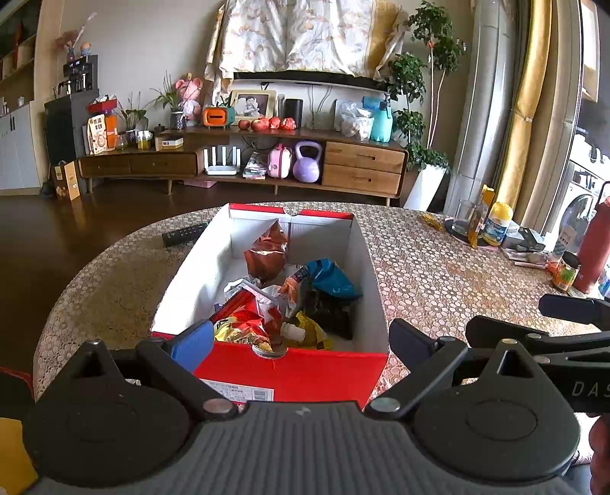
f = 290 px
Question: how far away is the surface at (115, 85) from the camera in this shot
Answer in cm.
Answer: About 166.6cm

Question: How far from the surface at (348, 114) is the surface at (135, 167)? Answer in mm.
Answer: About 1504mm

